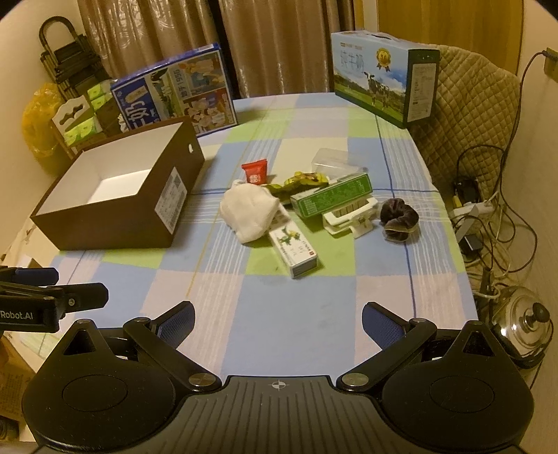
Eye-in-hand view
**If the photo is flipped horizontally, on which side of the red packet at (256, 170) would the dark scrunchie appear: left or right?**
Left

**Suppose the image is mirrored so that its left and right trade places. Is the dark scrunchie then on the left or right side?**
Left

